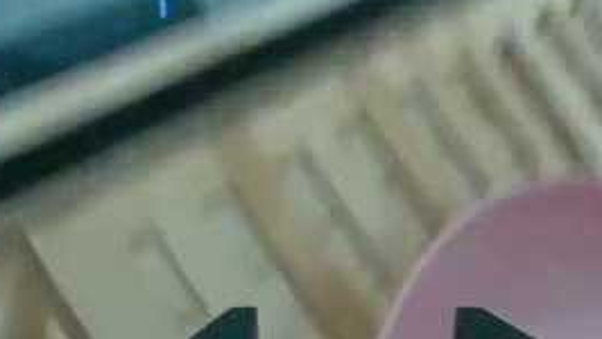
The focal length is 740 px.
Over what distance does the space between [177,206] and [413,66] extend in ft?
0.34

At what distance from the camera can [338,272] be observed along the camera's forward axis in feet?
0.71

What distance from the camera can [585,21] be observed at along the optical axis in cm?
31.3

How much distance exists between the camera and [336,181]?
23.4cm

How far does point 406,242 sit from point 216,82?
0.22 m

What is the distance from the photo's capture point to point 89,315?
0.18 metres

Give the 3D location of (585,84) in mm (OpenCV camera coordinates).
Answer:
(115, -34, 298)

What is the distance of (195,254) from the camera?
8.04 inches

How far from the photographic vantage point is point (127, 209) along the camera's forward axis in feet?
0.66

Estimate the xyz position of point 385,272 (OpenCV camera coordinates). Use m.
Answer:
(0.026, 0.032, 0.226)

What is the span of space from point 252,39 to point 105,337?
28.4 centimetres

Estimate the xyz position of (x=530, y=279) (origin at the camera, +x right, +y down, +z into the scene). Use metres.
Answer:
(0.070, 0.033, 0.221)

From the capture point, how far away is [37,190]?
0.36m

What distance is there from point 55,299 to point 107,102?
0.22 metres

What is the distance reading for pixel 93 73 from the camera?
39.8cm

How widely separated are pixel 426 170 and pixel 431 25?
0.06 metres

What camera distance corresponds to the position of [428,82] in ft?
0.87
